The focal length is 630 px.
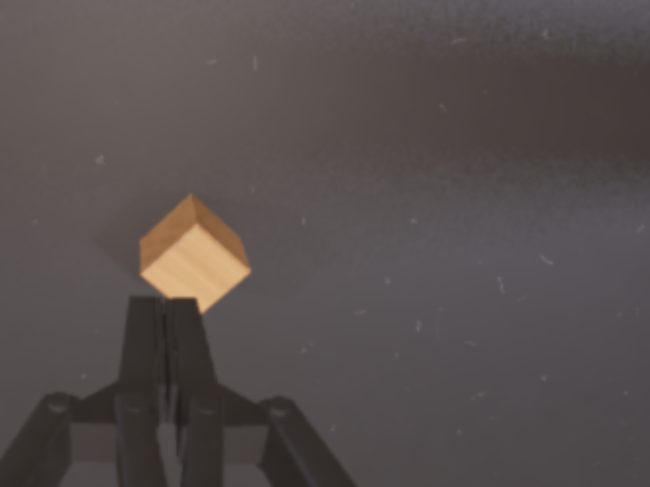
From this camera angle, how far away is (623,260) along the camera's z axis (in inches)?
13.78

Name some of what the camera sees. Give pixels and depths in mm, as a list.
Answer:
- cube (193,255): 237 mm

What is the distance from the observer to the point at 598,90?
11.49 inches

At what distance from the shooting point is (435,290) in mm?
317

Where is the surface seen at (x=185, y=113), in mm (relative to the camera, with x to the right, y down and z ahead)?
(-54, -51, 241)

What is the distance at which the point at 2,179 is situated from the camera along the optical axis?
0.760 ft

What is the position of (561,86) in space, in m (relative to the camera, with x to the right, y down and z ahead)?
(0.116, -0.070, 0.284)

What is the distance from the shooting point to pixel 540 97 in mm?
284

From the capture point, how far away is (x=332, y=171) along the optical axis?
0.271 m

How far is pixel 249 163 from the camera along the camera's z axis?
0.849 feet

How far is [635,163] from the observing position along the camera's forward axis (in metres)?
0.320
